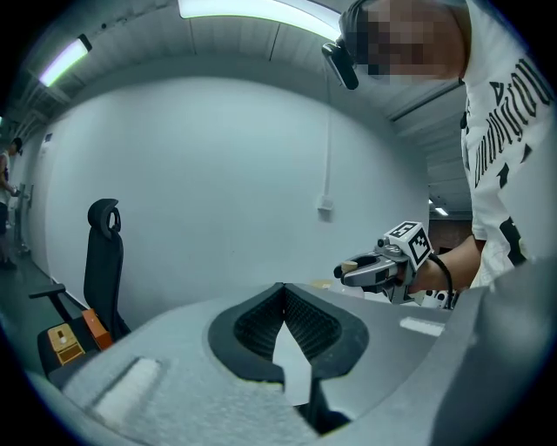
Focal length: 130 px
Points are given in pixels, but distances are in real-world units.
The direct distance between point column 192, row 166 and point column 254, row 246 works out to 0.601 metres.
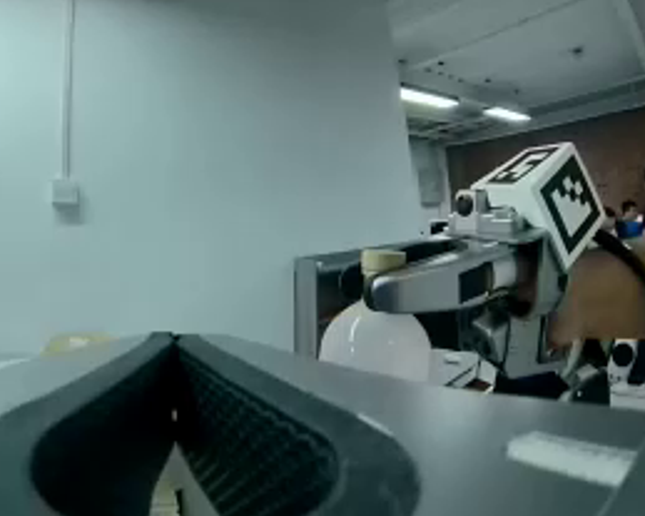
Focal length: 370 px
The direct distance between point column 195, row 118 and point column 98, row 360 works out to 1.562 metres.
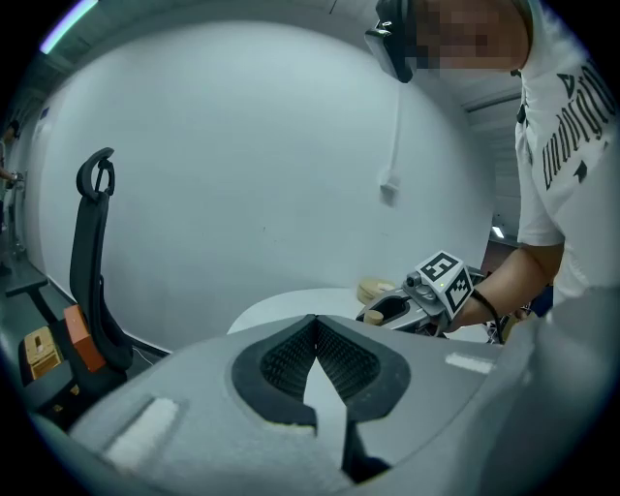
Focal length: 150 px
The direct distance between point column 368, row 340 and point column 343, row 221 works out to 0.631 metres.
